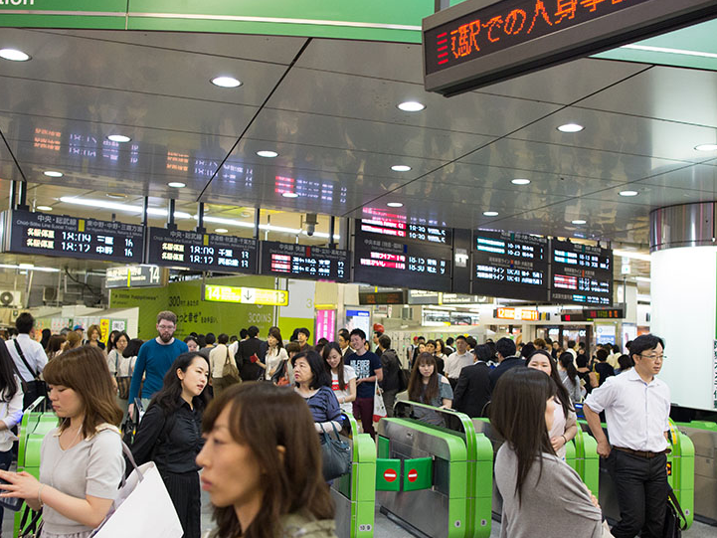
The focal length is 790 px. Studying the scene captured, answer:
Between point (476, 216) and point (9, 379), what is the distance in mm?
6628

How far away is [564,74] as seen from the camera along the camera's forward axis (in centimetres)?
478

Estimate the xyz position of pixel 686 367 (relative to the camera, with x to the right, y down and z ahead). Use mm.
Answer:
(3414, 1024, 8227)

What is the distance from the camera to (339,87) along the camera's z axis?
528cm

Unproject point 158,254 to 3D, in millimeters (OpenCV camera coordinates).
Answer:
(-2454, -183, 9781)

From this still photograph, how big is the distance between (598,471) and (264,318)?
38.7ft

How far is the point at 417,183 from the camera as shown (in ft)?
27.6

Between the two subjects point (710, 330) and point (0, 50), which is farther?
point (710, 330)

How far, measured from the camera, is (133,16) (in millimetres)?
4405

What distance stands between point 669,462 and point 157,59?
5.14 meters

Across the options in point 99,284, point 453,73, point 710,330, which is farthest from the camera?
point 99,284

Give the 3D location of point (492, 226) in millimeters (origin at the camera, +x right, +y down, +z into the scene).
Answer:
(1907, -607, 11274)

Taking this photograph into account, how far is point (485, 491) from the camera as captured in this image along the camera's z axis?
6.11 metres

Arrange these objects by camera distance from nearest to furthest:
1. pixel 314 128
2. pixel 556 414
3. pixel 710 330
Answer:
pixel 556 414, pixel 314 128, pixel 710 330

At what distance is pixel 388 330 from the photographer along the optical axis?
75.1 ft

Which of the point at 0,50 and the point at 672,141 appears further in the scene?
the point at 672,141

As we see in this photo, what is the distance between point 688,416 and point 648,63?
4.98 meters

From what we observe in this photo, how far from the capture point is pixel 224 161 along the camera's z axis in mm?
7777

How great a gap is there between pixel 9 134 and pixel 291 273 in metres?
4.47

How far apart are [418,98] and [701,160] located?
2.86m

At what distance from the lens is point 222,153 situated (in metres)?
7.43

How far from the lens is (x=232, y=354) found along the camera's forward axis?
12049 millimetres

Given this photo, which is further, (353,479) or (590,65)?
(353,479)
